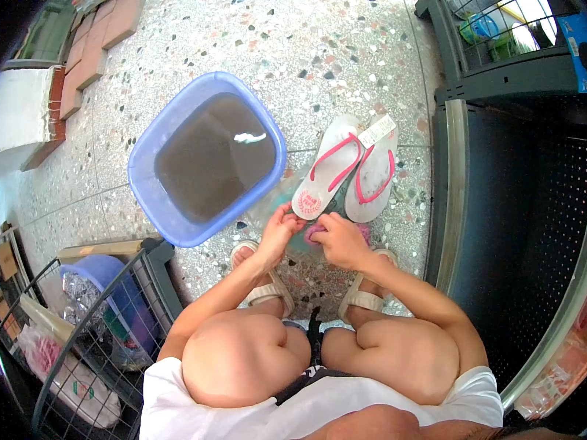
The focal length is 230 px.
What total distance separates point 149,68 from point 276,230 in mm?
632

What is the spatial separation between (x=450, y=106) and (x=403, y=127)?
0.150 meters

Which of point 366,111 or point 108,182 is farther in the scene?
point 108,182

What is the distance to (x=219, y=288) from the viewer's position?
35.8 centimetres

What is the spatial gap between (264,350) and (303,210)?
0.299 metres

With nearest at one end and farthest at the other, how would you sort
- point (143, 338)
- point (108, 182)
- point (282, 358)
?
point (282, 358), point (143, 338), point (108, 182)

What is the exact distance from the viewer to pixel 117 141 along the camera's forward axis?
1.733ft

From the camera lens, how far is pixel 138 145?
404 millimetres

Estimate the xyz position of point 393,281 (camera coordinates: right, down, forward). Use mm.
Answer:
(174, 109, 358)

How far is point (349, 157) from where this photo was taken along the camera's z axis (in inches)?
18.26

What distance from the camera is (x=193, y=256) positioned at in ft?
2.014

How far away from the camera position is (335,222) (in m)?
0.422

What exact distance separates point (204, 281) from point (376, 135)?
61.4 centimetres

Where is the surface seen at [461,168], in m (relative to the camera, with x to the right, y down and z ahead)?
(0.334, -0.106, 0.351)

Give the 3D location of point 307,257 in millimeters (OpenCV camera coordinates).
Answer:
(36, 96, 580)

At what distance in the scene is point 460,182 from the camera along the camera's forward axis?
0.359m

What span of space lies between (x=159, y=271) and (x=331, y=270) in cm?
47.3

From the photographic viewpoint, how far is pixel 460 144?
0.338 metres

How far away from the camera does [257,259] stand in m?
0.393

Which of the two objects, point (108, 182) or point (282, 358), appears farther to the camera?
point (108, 182)

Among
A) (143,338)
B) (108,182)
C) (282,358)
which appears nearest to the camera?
(282,358)

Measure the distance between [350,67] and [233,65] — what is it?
288 mm
